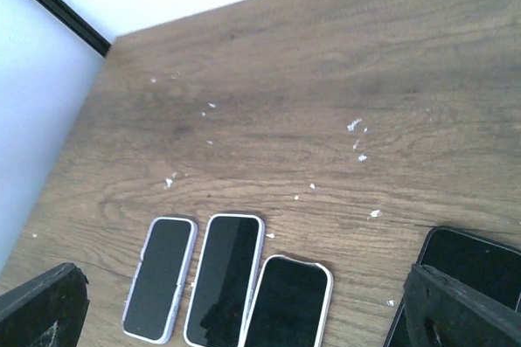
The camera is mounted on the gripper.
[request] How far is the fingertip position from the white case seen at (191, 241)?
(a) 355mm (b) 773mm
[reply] a
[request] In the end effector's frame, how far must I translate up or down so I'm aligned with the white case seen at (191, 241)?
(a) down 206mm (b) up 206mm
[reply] a
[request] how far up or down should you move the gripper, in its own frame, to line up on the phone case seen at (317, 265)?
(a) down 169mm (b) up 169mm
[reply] a
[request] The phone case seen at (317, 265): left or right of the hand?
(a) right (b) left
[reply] a
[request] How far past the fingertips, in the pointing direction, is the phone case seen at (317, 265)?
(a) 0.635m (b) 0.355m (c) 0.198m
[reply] c
